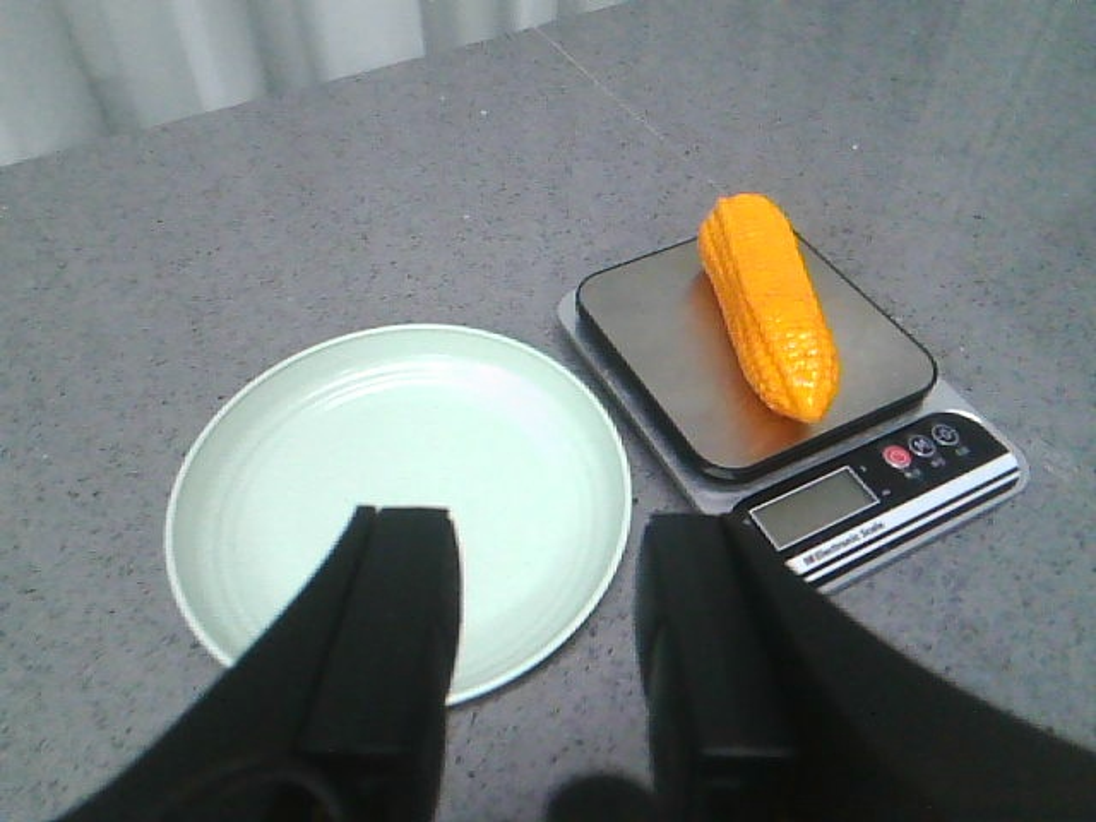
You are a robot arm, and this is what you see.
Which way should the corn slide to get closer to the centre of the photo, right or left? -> Left
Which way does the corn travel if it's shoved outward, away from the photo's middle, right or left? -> Right
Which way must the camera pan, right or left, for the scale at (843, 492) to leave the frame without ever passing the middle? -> Left
